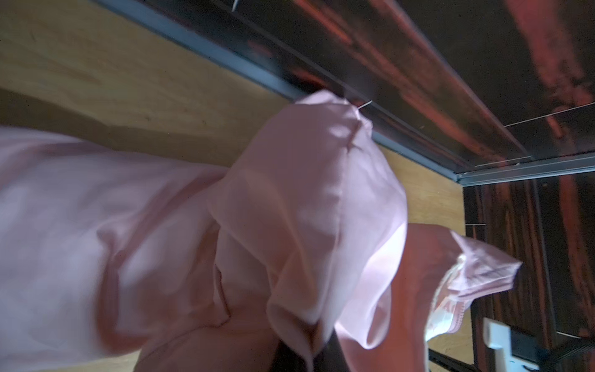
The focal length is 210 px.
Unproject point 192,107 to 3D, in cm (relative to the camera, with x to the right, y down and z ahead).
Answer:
(-11.2, -7.8, 23.3)

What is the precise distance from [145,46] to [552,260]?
0.846m

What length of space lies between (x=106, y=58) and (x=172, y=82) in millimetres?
51

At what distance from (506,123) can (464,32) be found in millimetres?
248

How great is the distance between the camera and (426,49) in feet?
0.778

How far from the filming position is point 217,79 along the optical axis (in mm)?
253

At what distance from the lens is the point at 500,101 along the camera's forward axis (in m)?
0.302

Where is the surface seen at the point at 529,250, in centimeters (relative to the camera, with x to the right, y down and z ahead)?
(58.7, 15.3, 50.0)

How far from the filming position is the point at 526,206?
0.522 meters

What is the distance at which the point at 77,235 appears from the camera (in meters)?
0.156

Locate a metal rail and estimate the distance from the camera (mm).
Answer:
(244, 64), 281 mm

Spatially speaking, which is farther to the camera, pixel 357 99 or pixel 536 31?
pixel 357 99

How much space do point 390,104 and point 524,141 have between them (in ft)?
1.045

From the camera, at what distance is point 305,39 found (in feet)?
0.814

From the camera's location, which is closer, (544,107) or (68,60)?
(68,60)

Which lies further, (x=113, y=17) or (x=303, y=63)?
(x=303, y=63)

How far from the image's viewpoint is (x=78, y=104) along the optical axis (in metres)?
0.186

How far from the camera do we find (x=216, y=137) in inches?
9.55
